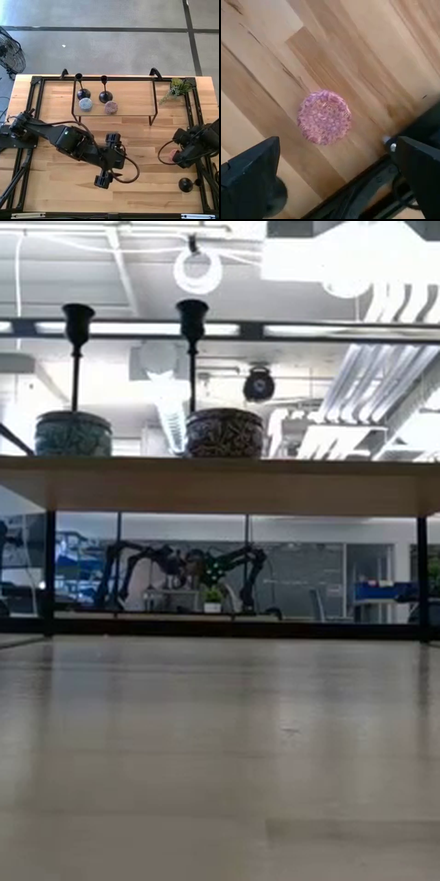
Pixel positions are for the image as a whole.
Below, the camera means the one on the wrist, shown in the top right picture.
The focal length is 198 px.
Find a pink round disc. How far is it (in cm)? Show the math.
Location: (324, 117)
Edge pixels: (304, 98), (343, 136)
Size in pixels = √((343 - 304)² + (136 - 98)²) = 54 px
Real size ≈ 6.4 cm
Depth = focal length · real size / size in pixels = 198 · 6.4 / 54 = 23.5 cm
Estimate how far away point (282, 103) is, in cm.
26.8
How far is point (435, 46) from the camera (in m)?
0.270
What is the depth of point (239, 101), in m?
0.262
